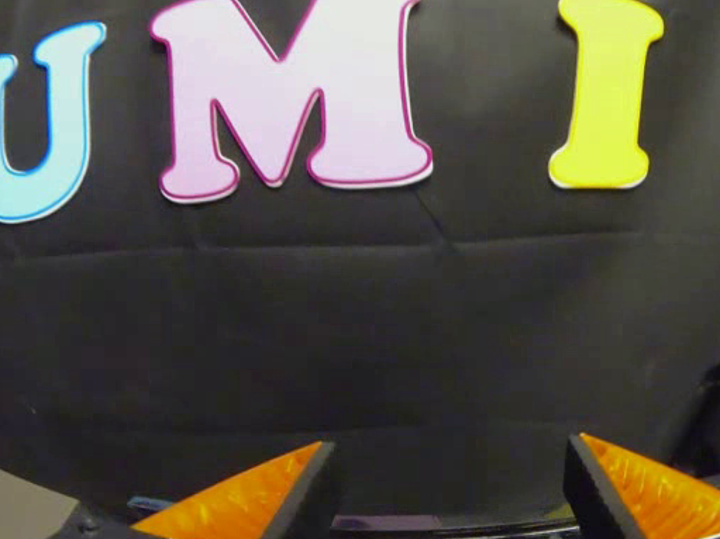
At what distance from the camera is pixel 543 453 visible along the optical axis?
2.213 ft

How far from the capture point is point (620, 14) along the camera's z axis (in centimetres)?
43.0

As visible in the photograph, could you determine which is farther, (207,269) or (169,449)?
(169,449)

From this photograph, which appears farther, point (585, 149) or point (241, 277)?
point (241, 277)

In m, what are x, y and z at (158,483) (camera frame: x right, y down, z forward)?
(-0.416, 0.467, 0.746)

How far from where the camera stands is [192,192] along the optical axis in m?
0.550

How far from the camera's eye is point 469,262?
56.2cm

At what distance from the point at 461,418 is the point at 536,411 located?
0.386 ft

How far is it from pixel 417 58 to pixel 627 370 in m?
0.596

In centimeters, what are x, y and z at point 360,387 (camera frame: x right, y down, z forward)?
(-0.4, 19.2, 63.7)

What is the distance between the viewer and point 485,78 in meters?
0.480

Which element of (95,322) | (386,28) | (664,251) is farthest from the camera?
(95,322)

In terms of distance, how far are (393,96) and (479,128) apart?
11.0 cm

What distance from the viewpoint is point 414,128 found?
50.7 cm

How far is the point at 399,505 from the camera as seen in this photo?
2.403 feet

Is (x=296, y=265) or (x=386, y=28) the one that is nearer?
(x=386, y=28)

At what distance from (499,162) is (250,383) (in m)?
0.486

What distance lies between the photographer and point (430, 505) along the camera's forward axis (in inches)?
28.71

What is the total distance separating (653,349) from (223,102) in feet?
2.380

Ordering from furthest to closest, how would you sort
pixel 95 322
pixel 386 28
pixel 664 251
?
pixel 95 322
pixel 664 251
pixel 386 28

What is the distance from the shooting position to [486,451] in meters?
0.674

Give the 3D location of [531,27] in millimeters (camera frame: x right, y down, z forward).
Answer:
(190, -335, 451)

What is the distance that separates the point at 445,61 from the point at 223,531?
1.751ft
